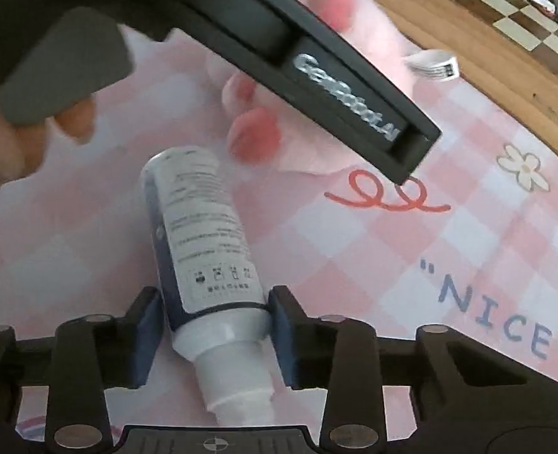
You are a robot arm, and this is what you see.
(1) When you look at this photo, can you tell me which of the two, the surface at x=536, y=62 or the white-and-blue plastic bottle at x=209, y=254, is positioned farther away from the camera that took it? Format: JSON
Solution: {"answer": "surface at x=536, y=62"}
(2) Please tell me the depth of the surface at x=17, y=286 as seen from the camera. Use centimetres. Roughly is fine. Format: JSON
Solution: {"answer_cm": 16}
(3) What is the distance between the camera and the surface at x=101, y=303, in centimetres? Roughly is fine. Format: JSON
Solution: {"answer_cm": 16}
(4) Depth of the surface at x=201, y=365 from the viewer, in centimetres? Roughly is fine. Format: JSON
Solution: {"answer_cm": 11}
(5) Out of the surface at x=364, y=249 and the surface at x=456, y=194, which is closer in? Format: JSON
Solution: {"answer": "surface at x=364, y=249"}
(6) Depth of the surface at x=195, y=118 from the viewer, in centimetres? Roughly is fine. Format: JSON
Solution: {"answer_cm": 23}
